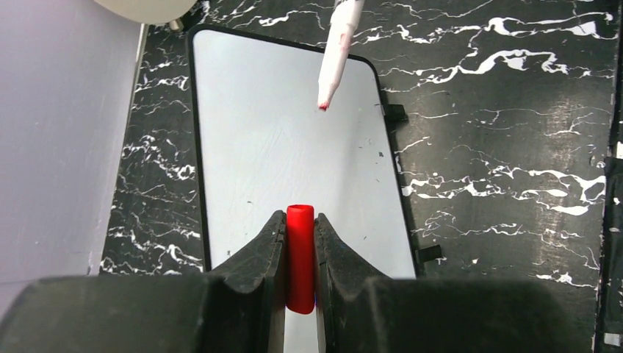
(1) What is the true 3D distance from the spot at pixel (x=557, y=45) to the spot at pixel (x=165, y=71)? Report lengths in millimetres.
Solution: 576 millimetres
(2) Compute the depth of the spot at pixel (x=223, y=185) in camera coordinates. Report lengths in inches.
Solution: 9.7 inches
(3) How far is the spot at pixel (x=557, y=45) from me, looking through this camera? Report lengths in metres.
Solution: 0.316 metres
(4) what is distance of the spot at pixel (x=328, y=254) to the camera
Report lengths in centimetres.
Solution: 9.1 centimetres
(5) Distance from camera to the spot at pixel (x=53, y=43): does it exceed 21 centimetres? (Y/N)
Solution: Y
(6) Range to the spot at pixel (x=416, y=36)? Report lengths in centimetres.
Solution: 38.0 centimetres
